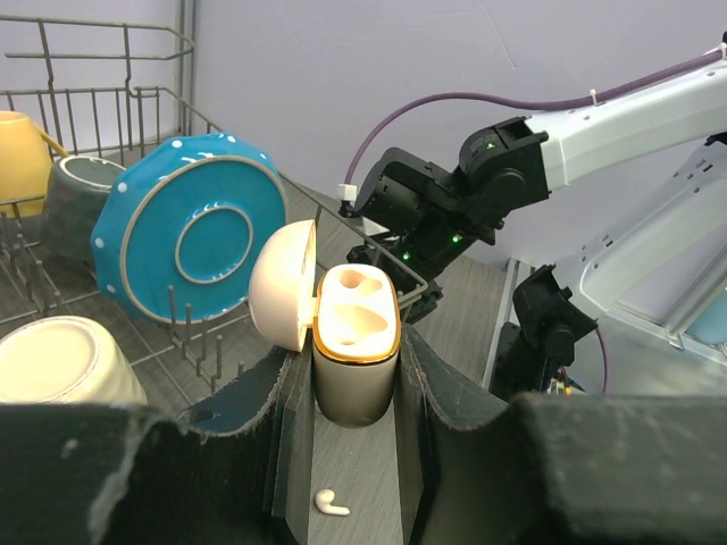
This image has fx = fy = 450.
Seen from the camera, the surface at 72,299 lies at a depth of 463 millimetres.
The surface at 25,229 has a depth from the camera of 502 millimetres.
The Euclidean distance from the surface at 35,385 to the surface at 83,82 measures 613 millimetres.
